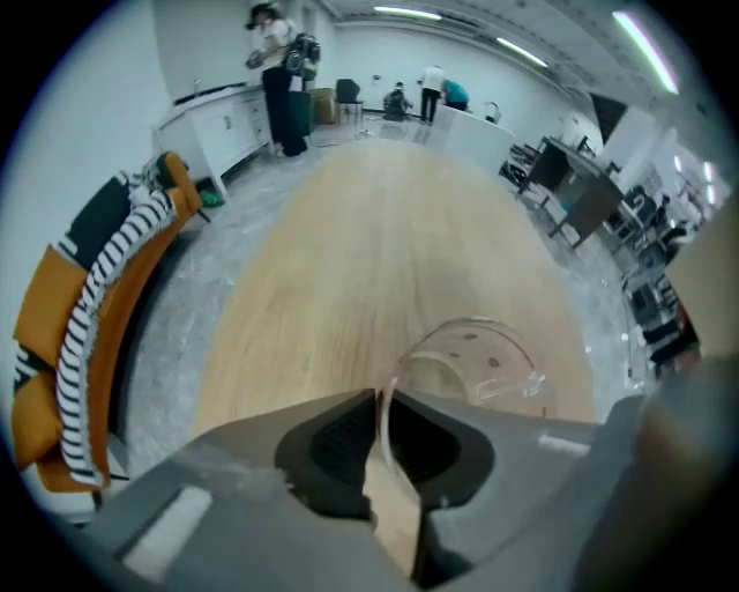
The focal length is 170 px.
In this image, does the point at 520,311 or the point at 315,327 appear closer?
the point at 315,327

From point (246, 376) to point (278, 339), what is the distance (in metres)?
0.046

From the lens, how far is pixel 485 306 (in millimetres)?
181

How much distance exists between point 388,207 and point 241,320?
0.242m

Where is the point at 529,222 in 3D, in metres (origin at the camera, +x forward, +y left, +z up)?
(0.288, -0.336, 0.166)

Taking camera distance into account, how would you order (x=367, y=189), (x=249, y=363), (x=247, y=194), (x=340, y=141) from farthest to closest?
(x=340, y=141)
(x=247, y=194)
(x=367, y=189)
(x=249, y=363)

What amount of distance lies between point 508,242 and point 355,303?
0.271m

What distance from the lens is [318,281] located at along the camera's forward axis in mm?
177

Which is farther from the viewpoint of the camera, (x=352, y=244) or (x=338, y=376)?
(x=352, y=244)

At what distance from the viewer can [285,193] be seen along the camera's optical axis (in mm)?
1008

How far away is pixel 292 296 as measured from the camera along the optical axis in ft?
0.547

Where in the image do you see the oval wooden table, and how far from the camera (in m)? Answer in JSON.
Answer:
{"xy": [382, 232], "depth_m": 0.217}

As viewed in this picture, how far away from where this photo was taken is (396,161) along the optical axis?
1.136 ft

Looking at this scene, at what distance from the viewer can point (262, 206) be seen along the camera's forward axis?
3.064ft

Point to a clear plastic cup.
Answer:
(480, 359)

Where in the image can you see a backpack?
[297,57]

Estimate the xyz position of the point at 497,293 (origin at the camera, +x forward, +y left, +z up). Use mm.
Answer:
(191, -152, 7)

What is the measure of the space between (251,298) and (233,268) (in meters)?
0.783

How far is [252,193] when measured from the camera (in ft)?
3.315

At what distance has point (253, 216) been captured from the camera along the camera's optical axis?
88.4 centimetres
